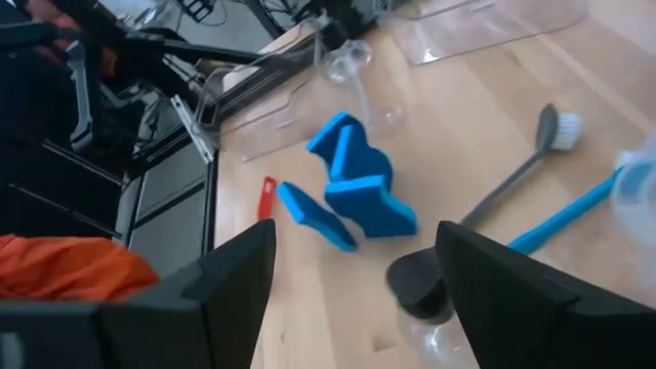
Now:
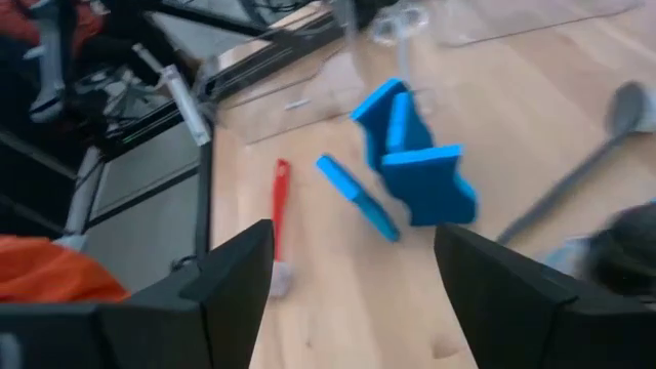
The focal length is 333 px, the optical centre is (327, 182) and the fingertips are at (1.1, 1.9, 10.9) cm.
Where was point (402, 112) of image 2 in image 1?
[344, 144]
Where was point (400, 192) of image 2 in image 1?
[345, 213]
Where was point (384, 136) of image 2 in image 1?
[331, 166]
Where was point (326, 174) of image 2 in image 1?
[283, 199]
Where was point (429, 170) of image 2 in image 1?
[362, 196]
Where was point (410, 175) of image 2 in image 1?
[349, 200]
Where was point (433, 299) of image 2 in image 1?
[378, 302]
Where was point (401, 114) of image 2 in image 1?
[343, 146]
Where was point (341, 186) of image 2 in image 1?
[292, 210]
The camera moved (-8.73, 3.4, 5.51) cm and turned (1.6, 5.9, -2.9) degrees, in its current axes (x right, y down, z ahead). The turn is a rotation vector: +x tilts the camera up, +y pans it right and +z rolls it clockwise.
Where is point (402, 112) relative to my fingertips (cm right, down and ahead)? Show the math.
In image 1: (344, 144)
Lens distortion: small
With the camera's turn undone = (344, 144) rotated by (-1.6, -5.9, 2.9) degrees = (311, 153)
Shift in x = 311 − 402 = -91 px
Pixels from centre = 311 − 327 = -16 px
Depth = (focal length × move right − pixels from centre × move ahead) ÷ shift = (333 × (-8.73) − (-16) × 5.51) ÷ (-91) = (-2907.09 − (-88.16)) ÷ (-91) = -2818.93 ÷ (-91) = 31.0 cm
Right of the camera = (x − centre x) × depth ÷ focal length = (402 − 327) × 31.0 ÷ 333 = 7.0 cm
Down from the camera = (y − centre y) × depth ÷ focal length = (112 − 182) × 31.0 ÷ 333 = -6.5 cm
Offset = (right, down, depth) − fingertips = (7.0, -6.5, 31.0) − (1.1, 1.9, 10.9) = (5.9, -8.4, 20.1) cm
Is that point where the fingertips would close? no
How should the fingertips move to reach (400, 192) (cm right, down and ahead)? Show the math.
In image 1: (345, 213)
Lens distortion: small
With the camera's turn undone = (345, 213) rotated by (-1.6, -5.9, 2.9) degrees = (309, 222)
Shift in x = 309 − 400 = -91 px
Pixels from centre = 309 − 327 = -18 px
Depth = (focal length × move right − pixels from centre × move ahead) ÷ shift = (333 × (-8.73) − (-18) × 5.51) ÷ (-91) = (-2907.09 − (-99.18)) ÷ (-91) = -2807.91 ÷ (-91) = 30.9 cm
Right of the camera = (x − centre x) × depth ÷ focal length = (400 − 327) × 30.9 ÷ 333 = 6.8 cm
Down from the camera = (y − centre y) × depth ÷ focal length = (192 − 182) × 30.9 ÷ 333 = 0.9 cm
Offset = (right, down, depth) − fingertips = (6.8, 0.9, 30.9) − (1.1, 1.9, 10.9) = (5.7, -1.0, 20.0) cm
Is that point where the fingertips would close? no
